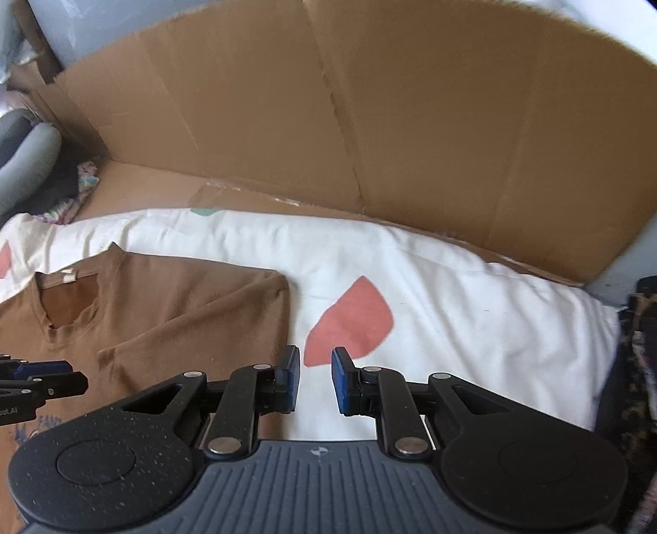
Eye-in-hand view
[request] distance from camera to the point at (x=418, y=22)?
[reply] Around 110 millimetres
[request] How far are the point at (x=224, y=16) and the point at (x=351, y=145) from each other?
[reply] Around 137 millimetres
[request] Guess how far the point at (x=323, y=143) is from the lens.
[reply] Around 233 millimetres
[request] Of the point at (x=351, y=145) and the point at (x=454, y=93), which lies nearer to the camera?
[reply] The point at (x=454, y=93)
